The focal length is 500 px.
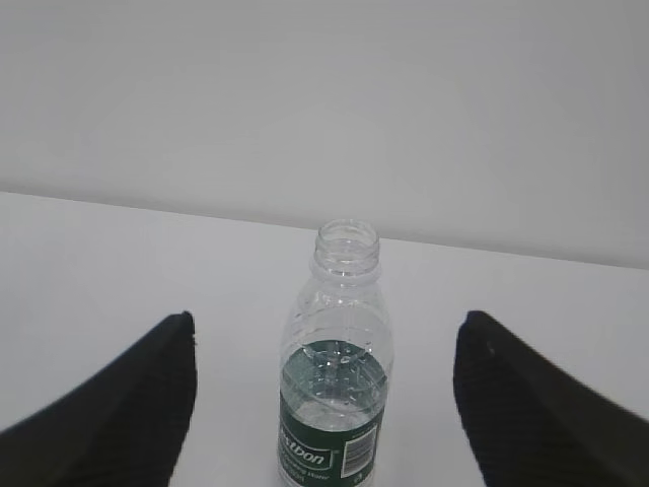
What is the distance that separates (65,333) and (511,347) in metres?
0.393

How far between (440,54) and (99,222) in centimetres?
39.5

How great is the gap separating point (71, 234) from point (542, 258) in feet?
1.626

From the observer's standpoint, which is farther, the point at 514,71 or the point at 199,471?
the point at 514,71

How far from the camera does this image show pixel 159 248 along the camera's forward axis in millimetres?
509

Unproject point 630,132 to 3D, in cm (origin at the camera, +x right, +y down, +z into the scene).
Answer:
(29.8, -9.1, 49.2)

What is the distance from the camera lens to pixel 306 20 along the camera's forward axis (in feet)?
1.544

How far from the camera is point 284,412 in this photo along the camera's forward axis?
0.850ft

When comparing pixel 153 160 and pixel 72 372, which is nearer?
pixel 72 372

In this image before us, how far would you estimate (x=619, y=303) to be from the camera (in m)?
0.473

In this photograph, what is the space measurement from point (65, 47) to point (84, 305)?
0.273 meters

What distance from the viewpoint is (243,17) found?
476 millimetres

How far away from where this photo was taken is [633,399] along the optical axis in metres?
0.372

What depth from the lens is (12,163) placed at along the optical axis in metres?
0.601

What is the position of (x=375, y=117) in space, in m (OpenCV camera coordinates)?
(0.051, -0.112, 0.515)

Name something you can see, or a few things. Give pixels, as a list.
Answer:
- uncapped Nongfu Spring water bottle (335, 386)

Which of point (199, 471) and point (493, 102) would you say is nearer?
point (199, 471)

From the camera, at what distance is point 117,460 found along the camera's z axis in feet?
0.249
